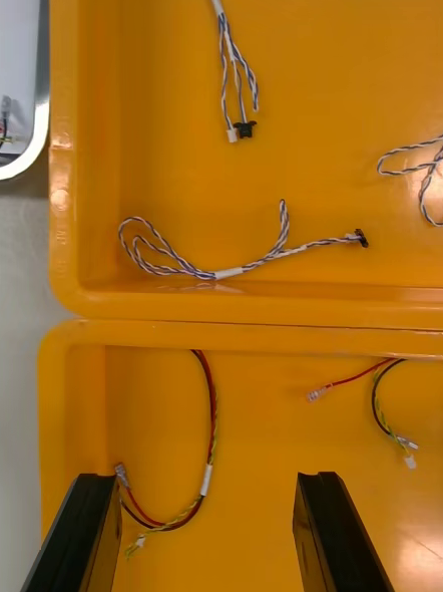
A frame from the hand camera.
(1) How far apart are pixel (12, 267) and pixel (376, 380) in real space, point to point? Roughly is fine.
Solution: 0.28 m
(2) I want to know how far pixel (37, 336) is from pixel (210, 510). Roughly is fine.
Solution: 0.18 m
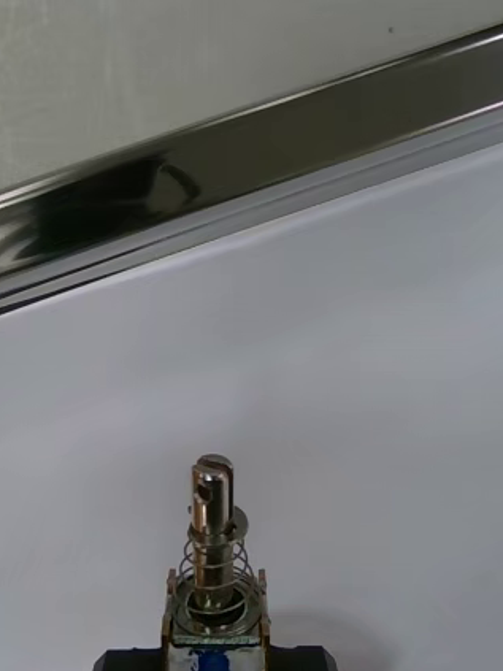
(3) How far apart are pixel (119, 248) and pixel (35, 121) in real space, point to point? Roughly is fine.
Solution: 0.04 m
(4) I want to know how far pixel (100, 264) is from pixel (411, 486). Roughly is fine.
Solution: 0.09 m
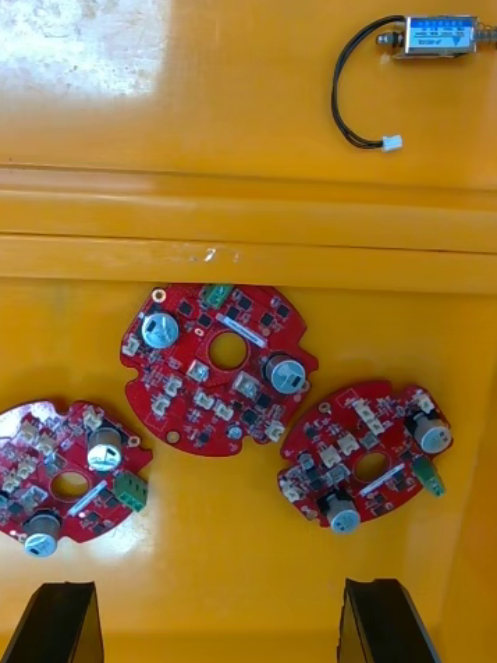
(5) How far apart are pixel (403, 365) and pixel (262, 543) in real space, point to point? Roughly is fine.
Solution: 0.13 m
(6) I want to know how far pixel (135, 50) is from pixel (160, 265). Roughly is fine.
Solution: 0.10 m
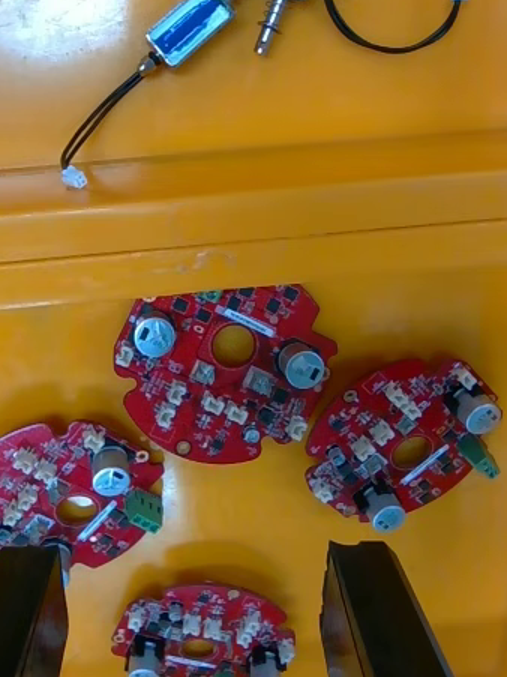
(7) How far apart are pixel (447, 308) and pixel (95, 179) in real space, point to point? Roughly is fine.
Solution: 0.16 m
(8) I want to know how far pixel (426, 391) is from pixel (308, 14). Roughly is fine.
Solution: 0.16 m
